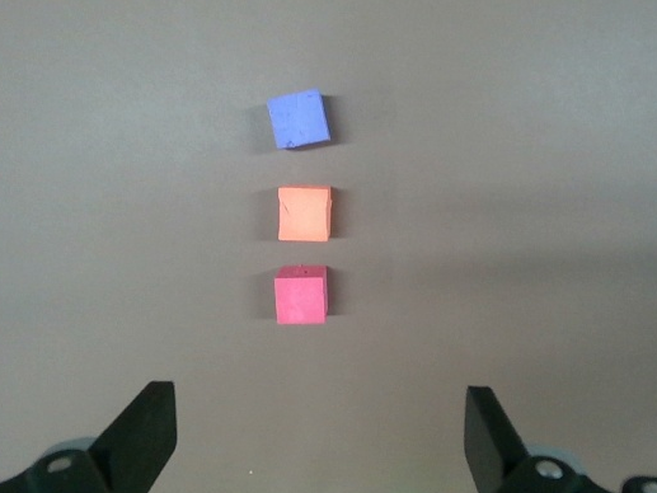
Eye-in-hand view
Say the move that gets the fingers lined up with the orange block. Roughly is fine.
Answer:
5 centimetres left and 4 centimetres up
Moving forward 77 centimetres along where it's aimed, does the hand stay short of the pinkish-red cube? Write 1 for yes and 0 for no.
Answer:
0
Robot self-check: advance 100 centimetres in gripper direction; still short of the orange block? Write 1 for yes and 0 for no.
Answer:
0
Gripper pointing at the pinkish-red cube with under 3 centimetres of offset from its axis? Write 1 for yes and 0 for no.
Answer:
0
